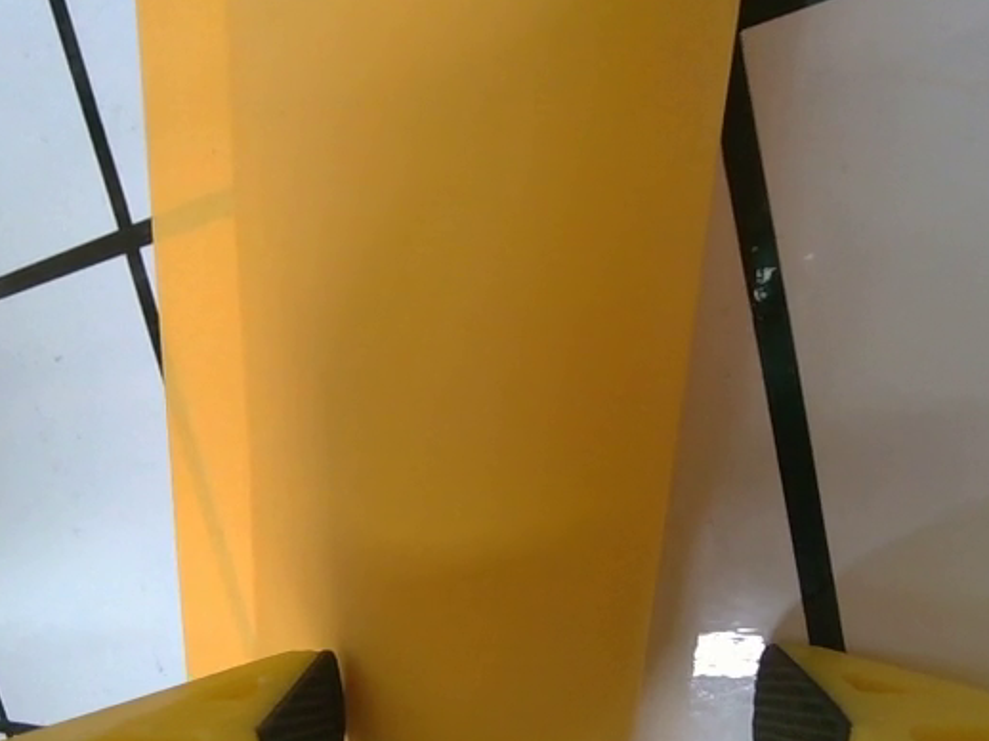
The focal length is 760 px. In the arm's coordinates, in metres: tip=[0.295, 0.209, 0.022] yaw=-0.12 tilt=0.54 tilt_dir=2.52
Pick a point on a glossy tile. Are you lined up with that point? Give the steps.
Glossy tile: pixel (949, 127)
Spot straight below the gripper: (561, 671)
Offset right in the image ≈ 0.039 m
Offset up in the image ≈ 0.063 m
Image right, in the arm's axes = (cos(yaw), sin(yaw)) = (cos(-0.12), sin(-0.12)) = (0.993, -0.120)
Image up, in the arm's axes = (-sin(yaw), cos(yaw)) = (0.120, 0.993)
Move = offset right × image right + offset up × image up = 0.039 × (0.993, -0.120) + 0.063 × (0.120, 0.993) = (0.046, 0.058) m
Target = tip + move = (0.295, 0.209) + (0.046, 0.058) = (0.341, 0.267) m
Distance to move = √(0.046² + 0.058²) = 0.074 m
Lined up (within 0.02 m)? 0.074 ≥ 0.02, so no
